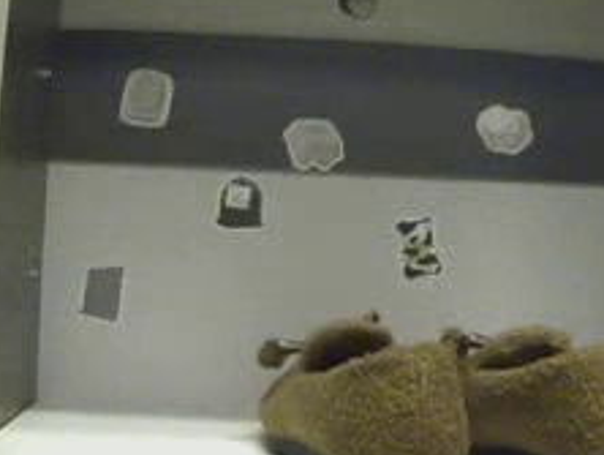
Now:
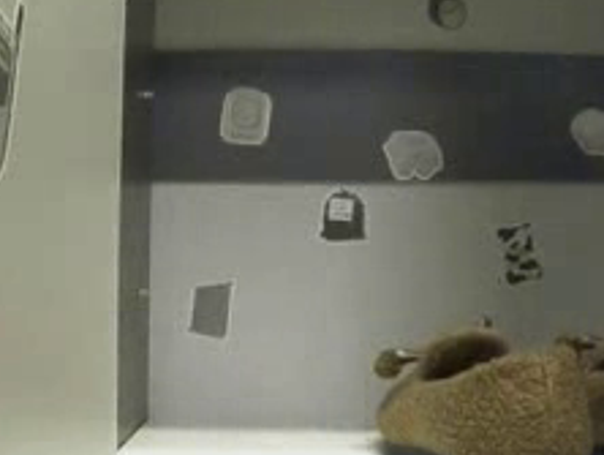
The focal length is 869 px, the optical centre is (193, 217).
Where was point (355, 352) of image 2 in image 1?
[242, 341]
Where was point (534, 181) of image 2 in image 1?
[436, 175]
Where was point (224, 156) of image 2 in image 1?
[122, 138]
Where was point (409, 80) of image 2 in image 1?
[316, 69]
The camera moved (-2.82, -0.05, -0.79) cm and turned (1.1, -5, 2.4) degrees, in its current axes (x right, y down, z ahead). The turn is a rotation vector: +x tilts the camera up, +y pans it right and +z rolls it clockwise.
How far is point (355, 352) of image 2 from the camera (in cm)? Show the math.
Same point in image 1: (242, 341)
Lens distortion: too large to triangulate
Depth by eye ≈ 77.7 cm
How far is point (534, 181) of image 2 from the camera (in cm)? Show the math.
Same point in image 1: (436, 175)
Lens distortion: too large to triangulate
Depth by eye ≈ 76.5 cm
